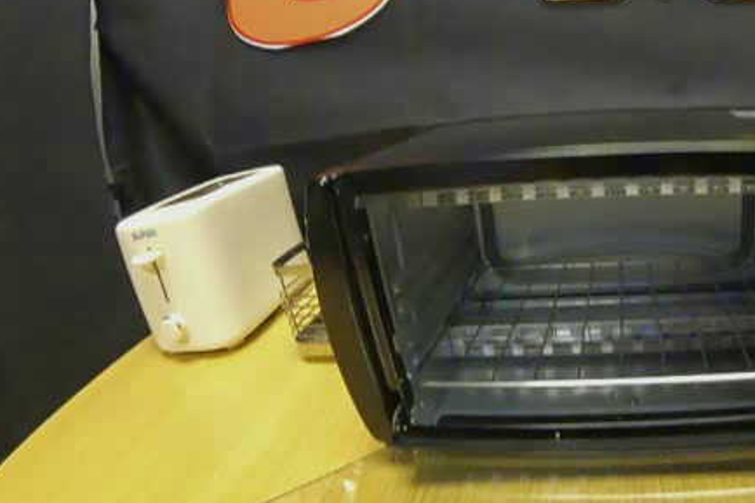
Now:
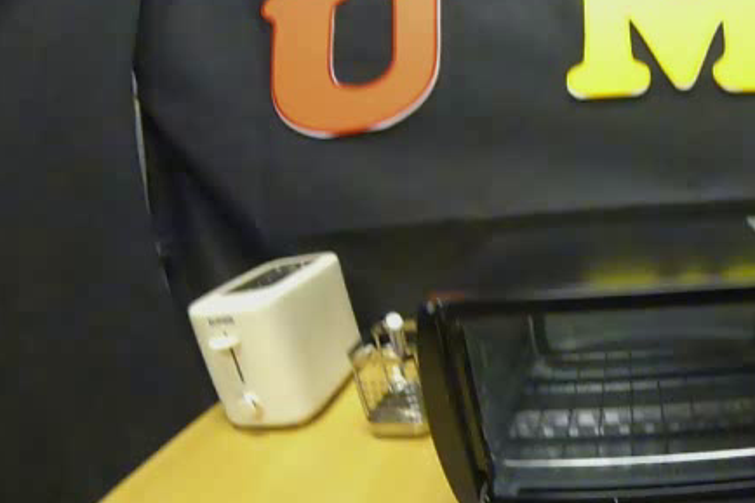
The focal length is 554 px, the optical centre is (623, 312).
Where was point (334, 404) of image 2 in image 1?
[267, 327]
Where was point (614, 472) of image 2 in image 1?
[561, 399]
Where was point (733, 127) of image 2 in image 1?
[719, 37]
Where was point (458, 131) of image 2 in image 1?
[419, 39]
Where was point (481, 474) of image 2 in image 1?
[392, 394]
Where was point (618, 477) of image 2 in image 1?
[565, 406]
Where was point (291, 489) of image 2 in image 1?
[207, 421]
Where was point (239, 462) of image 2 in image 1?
[162, 391]
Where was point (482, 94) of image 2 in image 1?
[446, 0]
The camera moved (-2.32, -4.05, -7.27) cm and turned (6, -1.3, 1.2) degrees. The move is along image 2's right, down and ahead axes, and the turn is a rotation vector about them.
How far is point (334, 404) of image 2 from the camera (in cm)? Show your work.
Match in image 1: (267, 327)
Lens distortion: too large to triangulate
Depth by eye ≈ 56.7 cm
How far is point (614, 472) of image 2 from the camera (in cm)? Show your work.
Match in image 1: (561, 399)
Lens distortion: too large to triangulate
Depth by eye ≈ 39.3 cm
